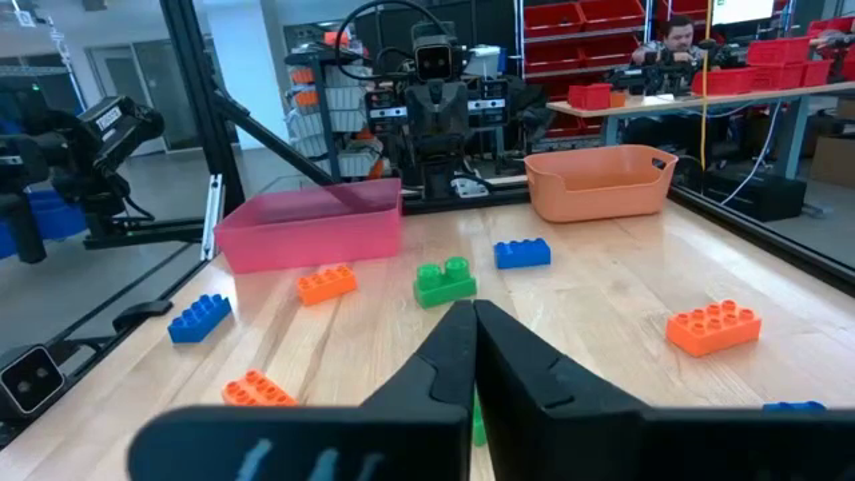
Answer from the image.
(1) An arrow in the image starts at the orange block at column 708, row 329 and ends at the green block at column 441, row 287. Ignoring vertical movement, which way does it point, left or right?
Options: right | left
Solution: left
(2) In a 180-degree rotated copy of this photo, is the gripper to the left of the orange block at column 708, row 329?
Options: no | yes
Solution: no
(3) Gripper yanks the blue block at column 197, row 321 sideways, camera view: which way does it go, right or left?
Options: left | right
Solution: right
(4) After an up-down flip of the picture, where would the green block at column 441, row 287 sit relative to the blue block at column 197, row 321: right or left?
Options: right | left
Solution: right
